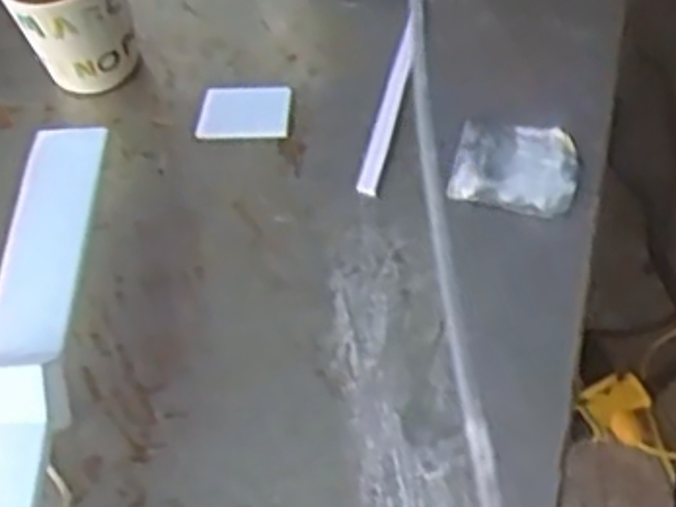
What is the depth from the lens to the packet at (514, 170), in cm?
64.6
